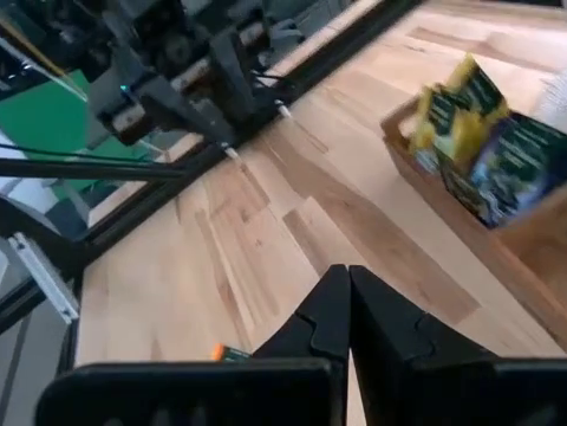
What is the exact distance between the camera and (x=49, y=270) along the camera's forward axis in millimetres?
580

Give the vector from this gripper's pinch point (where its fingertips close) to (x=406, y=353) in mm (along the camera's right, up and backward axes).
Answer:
(-1, -3, 50)

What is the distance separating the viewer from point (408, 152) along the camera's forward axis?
354 mm

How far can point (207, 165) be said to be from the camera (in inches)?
24.82

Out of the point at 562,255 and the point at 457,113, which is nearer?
the point at 562,255

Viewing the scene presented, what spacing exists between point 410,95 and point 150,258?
416mm

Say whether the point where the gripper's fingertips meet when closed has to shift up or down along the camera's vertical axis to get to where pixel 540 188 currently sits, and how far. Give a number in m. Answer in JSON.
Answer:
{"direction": "up", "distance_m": 0.035}

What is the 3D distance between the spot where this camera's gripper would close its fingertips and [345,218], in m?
0.291

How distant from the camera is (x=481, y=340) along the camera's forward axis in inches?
9.82

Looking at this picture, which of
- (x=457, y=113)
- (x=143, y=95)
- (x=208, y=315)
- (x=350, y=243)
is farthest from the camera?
(x=208, y=315)

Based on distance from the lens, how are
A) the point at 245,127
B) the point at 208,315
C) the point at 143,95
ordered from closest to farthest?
1. the point at 143,95
2. the point at 208,315
3. the point at 245,127

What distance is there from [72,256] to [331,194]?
443mm

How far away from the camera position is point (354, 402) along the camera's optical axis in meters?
0.272

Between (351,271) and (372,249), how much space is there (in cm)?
26.2

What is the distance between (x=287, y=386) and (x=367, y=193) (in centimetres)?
37.8

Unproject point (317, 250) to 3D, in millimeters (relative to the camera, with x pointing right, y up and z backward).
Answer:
(35, -38, -389)

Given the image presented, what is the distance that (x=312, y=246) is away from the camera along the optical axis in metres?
0.396

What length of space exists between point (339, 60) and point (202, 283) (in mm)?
411

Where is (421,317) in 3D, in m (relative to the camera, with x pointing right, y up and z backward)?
(0.026, -0.020, -0.069)

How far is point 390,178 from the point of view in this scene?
39.6 centimetres

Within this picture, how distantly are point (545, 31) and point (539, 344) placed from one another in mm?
364

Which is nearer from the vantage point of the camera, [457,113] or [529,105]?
[457,113]

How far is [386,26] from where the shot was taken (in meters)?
0.612

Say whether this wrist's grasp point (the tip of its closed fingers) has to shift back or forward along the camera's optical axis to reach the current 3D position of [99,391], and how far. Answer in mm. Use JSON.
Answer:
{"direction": "back", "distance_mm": 72}

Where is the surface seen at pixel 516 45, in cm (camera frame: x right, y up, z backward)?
(26.9, 19.3, -41.5)

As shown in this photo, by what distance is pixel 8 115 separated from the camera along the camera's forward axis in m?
2.948

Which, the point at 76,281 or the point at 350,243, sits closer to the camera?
the point at 350,243
